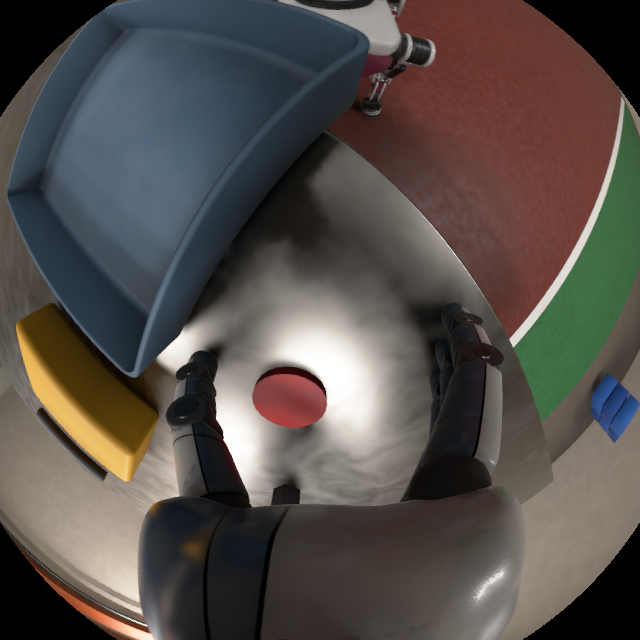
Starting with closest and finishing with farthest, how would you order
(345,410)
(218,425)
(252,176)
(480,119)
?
1. (252,176)
2. (218,425)
3. (345,410)
4. (480,119)

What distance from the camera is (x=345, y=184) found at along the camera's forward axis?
97 mm

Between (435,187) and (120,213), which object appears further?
(435,187)

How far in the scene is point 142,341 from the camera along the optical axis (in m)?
0.08

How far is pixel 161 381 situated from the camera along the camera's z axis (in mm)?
150

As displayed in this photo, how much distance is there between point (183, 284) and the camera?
0.08 m

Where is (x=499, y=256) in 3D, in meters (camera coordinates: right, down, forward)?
(0.924, -0.327, 0.889)

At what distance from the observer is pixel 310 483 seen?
205 millimetres

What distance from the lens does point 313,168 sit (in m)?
0.09

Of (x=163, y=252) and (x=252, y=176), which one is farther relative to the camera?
(x=163, y=252)

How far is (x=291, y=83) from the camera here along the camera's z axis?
0.07 meters

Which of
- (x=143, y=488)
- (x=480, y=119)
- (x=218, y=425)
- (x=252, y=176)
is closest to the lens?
(x=252, y=176)

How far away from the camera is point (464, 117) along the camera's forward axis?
24.18 inches

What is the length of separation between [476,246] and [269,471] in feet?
3.85

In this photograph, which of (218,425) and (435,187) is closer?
(218,425)

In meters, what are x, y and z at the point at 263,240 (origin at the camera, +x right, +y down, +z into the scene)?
(-0.029, -0.040, 0.109)

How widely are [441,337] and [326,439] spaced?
119 mm

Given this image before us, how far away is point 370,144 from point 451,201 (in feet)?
1.42

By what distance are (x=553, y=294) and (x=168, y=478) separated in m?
1.97

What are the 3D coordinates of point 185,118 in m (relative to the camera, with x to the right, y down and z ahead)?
(-0.073, -0.109, 0.073)

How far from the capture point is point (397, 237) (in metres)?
0.11

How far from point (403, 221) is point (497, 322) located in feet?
0.32

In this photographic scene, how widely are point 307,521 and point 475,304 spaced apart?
0.14 metres
